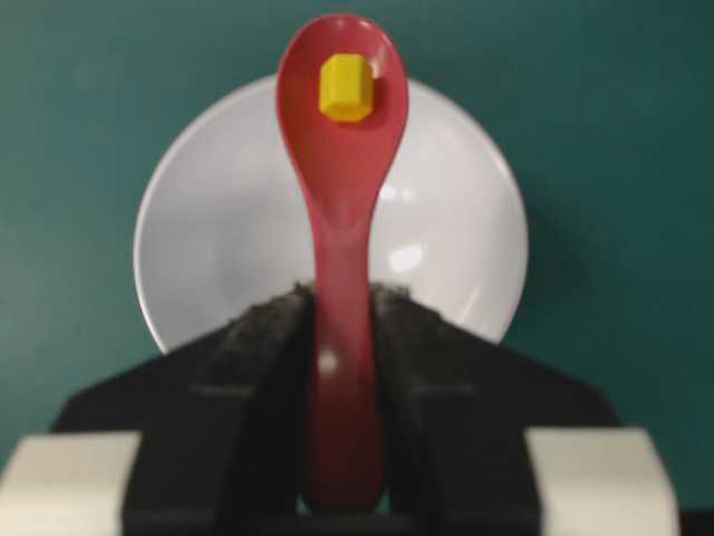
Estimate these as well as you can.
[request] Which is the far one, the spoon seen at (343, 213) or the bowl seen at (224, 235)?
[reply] Looks like the bowl.
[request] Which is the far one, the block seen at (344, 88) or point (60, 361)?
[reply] Looks like point (60, 361).
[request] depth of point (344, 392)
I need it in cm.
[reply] The camera is 15 centimeters from point (344, 392).
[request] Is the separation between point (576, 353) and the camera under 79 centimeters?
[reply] yes
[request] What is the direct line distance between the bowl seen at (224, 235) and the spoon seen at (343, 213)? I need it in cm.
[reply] Around 17 centimeters.
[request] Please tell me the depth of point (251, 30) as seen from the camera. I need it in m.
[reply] 0.39 meters from the camera.
